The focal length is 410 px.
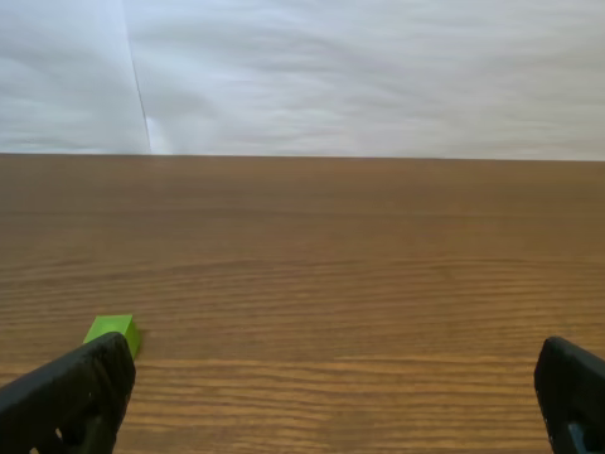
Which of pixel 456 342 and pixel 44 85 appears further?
pixel 44 85

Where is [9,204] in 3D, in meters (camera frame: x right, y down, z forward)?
(-0.350, -0.026, 0.519)

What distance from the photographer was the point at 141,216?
497 millimetres

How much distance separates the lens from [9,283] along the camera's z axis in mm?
397

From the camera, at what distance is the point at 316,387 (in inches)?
11.52

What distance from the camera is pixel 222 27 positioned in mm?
552

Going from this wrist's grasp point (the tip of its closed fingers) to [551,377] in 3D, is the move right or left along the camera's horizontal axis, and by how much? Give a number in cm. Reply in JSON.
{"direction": "right", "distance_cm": 4.8}

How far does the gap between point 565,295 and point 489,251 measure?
0.282 ft

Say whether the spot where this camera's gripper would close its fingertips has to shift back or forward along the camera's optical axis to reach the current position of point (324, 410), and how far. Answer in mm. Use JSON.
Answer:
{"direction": "forward", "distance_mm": 178}

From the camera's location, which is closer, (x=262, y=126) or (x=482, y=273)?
(x=482, y=273)

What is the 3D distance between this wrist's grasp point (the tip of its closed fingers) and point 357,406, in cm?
20.4

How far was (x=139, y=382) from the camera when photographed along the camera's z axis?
0.300m

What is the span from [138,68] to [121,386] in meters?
0.579

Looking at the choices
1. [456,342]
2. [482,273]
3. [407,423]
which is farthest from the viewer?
[482,273]

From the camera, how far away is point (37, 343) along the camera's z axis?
0.334 m

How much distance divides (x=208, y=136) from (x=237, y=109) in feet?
0.209

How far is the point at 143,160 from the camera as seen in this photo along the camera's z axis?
0.629m

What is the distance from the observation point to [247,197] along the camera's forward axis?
1.759 feet

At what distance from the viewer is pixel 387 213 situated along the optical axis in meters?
0.502

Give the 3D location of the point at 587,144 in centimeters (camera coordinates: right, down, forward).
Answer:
(45.9, -13.3, 62.9)

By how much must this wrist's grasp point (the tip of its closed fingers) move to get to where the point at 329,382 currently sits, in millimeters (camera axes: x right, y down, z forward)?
(12, 81, 197)

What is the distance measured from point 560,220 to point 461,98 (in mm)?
227

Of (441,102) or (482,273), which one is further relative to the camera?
(441,102)

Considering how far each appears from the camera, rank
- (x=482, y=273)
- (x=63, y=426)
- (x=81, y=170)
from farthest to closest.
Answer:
(x=81, y=170), (x=482, y=273), (x=63, y=426)

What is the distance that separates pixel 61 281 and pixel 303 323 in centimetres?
23.2

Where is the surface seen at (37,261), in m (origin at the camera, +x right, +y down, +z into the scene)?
(-0.261, 0.034, 0.425)

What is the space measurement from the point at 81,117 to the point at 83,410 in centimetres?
63.7
